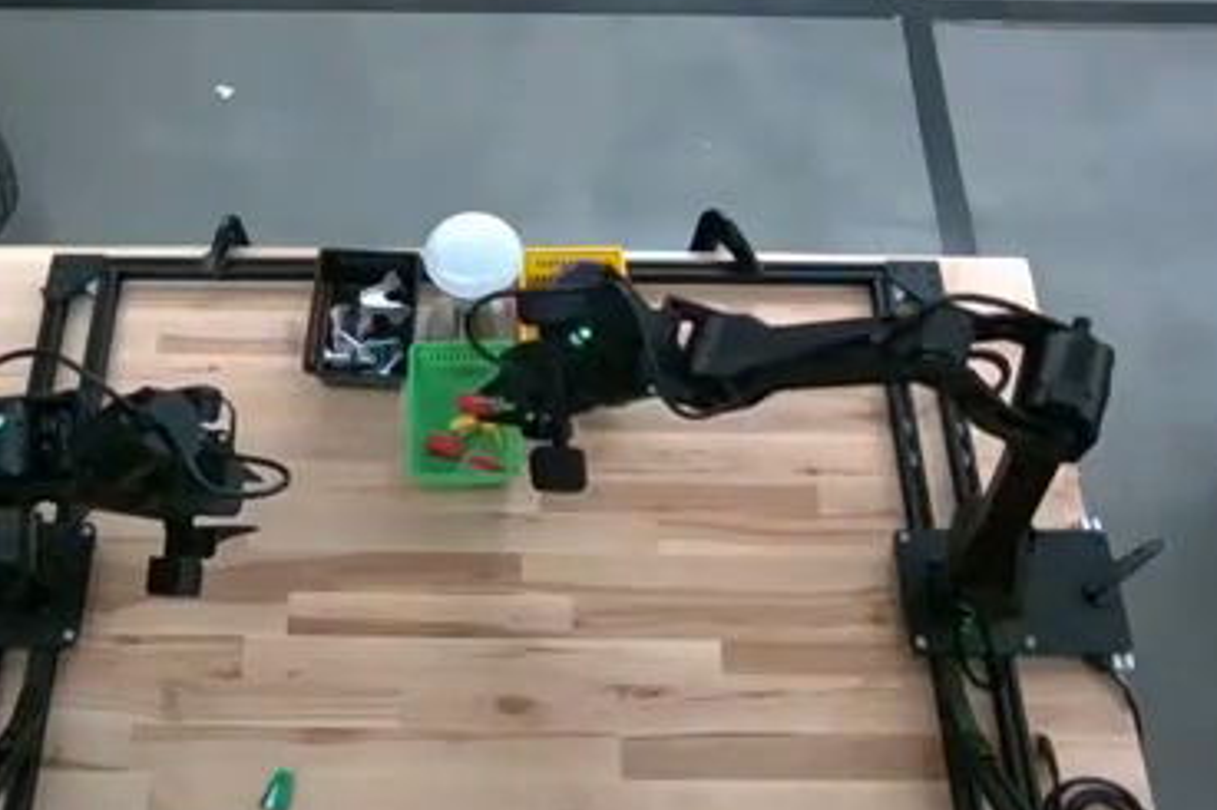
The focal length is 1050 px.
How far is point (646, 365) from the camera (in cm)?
84.2
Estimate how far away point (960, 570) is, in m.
0.92
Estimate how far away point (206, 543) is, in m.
0.91
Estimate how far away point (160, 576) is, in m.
0.89
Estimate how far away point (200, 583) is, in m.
0.89
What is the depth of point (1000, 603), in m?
0.93
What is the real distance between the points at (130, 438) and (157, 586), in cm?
17.4
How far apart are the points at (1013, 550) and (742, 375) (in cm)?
29.1
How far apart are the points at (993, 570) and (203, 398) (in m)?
0.69
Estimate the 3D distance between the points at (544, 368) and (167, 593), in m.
0.37
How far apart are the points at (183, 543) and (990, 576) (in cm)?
69.5
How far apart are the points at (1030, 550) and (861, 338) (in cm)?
35.7
